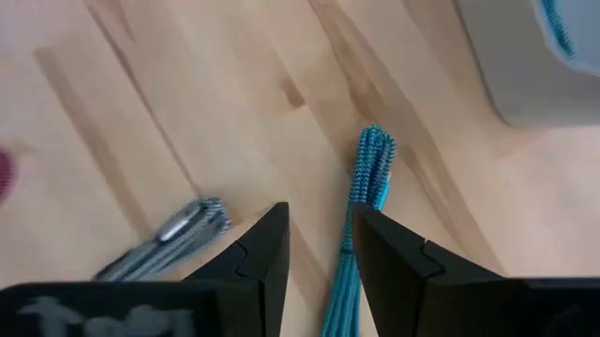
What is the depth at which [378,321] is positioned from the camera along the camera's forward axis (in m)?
0.084

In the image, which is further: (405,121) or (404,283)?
(405,121)

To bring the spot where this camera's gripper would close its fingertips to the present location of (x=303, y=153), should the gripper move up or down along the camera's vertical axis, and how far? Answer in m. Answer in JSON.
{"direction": "up", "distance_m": 0.027}

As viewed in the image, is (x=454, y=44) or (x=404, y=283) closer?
(x=404, y=283)

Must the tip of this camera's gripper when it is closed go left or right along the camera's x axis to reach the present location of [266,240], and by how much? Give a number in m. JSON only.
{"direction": "left", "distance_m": 0.018}

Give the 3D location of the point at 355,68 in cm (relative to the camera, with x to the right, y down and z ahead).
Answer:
(3.8, -6.3, 19.7)

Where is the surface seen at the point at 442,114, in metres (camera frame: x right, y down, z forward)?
(0.095, -0.034, 0.199)

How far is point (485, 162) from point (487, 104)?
0.039 metres

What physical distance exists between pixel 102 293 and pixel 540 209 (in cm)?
24.8

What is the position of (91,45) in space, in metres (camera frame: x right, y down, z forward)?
(-0.129, -0.076, 0.189)

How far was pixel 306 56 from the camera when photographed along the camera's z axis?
195 mm

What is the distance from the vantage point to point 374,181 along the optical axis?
0.184 meters

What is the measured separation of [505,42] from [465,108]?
0.144ft

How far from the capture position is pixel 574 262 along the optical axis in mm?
201

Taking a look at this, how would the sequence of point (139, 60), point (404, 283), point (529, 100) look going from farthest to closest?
point (139, 60)
point (529, 100)
point (404, 283)

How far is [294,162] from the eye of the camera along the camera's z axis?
0.193 m

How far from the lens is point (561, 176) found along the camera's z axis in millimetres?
202

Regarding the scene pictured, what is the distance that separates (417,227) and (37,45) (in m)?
0.265

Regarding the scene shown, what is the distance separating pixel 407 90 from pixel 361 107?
3.3 cm

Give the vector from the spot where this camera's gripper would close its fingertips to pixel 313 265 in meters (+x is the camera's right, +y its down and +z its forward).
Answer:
(0.000, 0.044, 0.083)

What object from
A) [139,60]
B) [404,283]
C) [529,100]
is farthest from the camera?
[139,60]

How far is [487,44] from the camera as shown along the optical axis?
18.4cm

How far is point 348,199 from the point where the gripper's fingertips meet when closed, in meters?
0.087

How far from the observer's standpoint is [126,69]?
7.47 inches

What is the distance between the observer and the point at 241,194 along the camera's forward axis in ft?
0.627

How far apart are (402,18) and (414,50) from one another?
23mm

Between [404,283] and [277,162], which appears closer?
[404,283]
